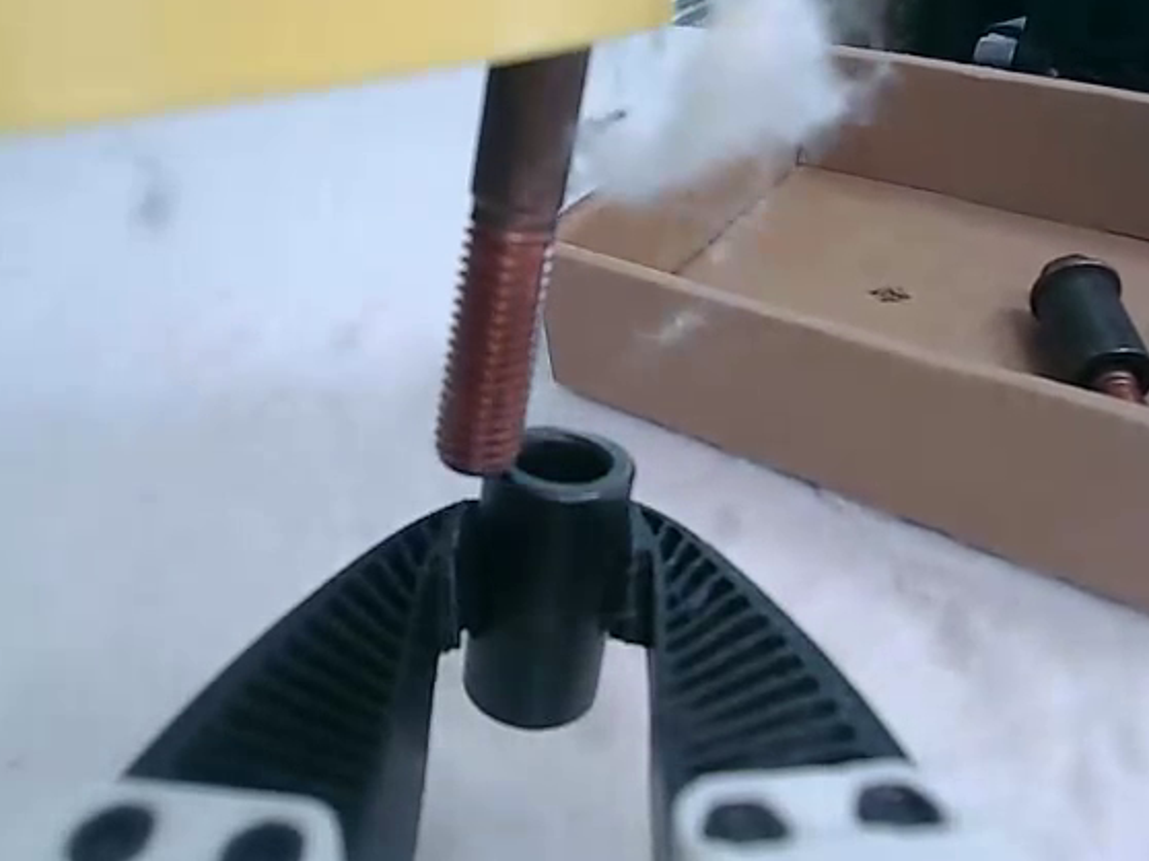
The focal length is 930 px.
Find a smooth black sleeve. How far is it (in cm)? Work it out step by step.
Location: (544, 602)
Endpoints: (533, 729), (556, 429)
Apparent size = sqrt((556 - 533)^2 + (729 - 429)^2) = 301 px
Actual size: about 4.0 cm
Depth = focal length * actual size / apparent size = 930 * 4.0 / 301 = 12.4 cm
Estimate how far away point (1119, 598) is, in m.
0.170
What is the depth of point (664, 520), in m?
0.121
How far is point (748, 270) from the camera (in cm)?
27.0
